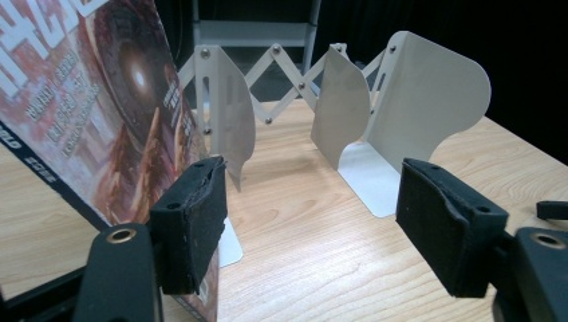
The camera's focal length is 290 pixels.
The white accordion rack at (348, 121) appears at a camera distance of 321 mm.
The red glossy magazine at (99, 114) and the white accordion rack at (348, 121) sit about 242 mm from each other.
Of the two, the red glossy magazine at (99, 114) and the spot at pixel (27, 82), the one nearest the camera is the spot at pixel (27, 82).
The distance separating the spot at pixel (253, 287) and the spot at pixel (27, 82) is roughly 222 mm.
